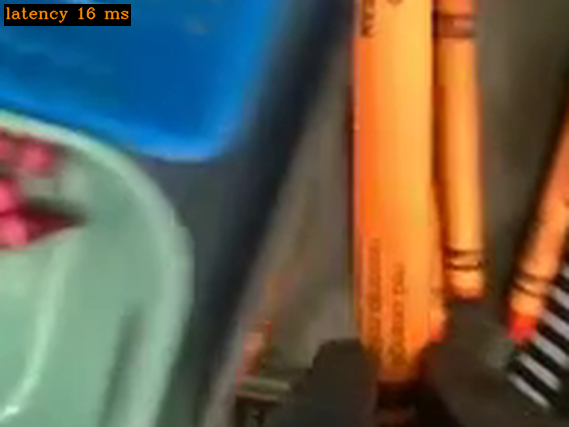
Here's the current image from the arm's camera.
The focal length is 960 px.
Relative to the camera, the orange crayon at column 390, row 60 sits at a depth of 10 centimetres.
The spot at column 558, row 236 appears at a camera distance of 25 centimetres.
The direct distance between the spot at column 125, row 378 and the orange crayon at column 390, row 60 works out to 11 centimetres.
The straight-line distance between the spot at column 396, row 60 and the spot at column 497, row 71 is 15 centimetres.
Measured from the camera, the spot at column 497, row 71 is 24 centimetres away.
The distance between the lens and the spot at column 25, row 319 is 23 centimetres.
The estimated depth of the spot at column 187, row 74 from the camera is 17 centimetres.
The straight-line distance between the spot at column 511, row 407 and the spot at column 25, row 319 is 16 centimetres.
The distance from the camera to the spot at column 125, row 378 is 19 centimetres.
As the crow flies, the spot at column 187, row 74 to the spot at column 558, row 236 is 12 centimetres.
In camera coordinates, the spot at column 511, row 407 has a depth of 9 centimetres.
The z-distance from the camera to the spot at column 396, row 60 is 10 centimetres.
